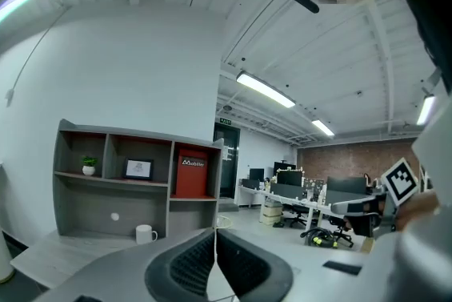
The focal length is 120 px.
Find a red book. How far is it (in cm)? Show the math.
Location: (192, 174)
Edges: (176, 173), (207, 175)
Apparent size = √((207 - 176)² + (175 - 173)²) = 31 px
Actual size ≈ 17.5 cm
Depth = focal length · actual size / apparent size = 120 · 17.5 / 31 = 67.7 cm
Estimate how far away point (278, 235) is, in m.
2.072
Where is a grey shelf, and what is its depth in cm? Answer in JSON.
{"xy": [112, 197], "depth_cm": 55.3}
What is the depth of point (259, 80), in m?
1.453
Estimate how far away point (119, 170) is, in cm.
56.5
